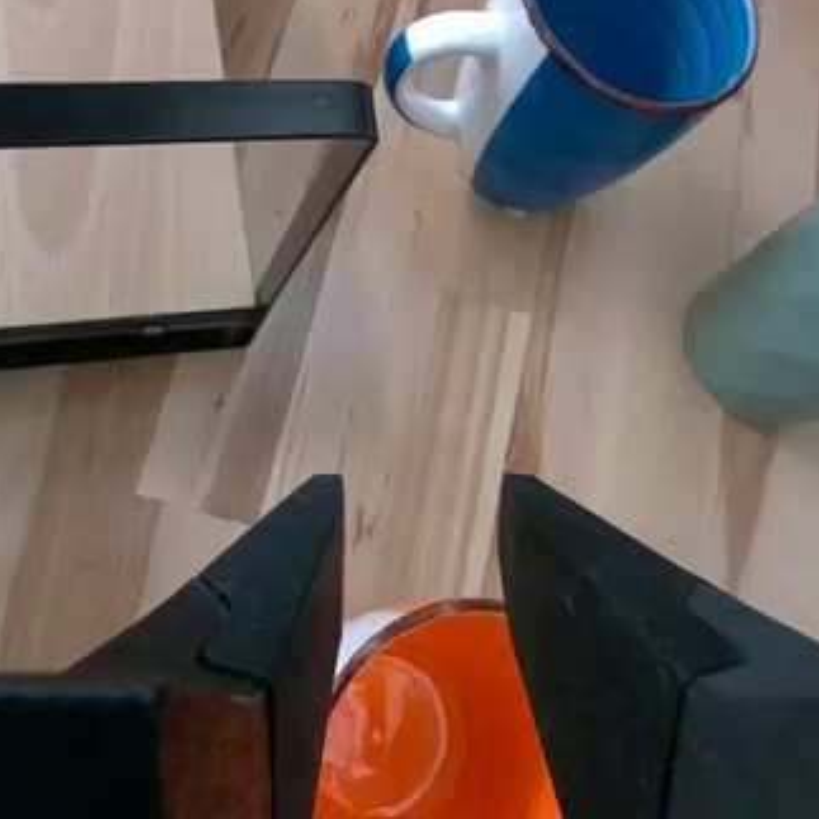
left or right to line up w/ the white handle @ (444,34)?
Relative to the gripper, the white handle @ (444,34) is on the right.

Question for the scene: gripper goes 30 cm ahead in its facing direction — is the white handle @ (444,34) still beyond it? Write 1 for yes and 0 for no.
0

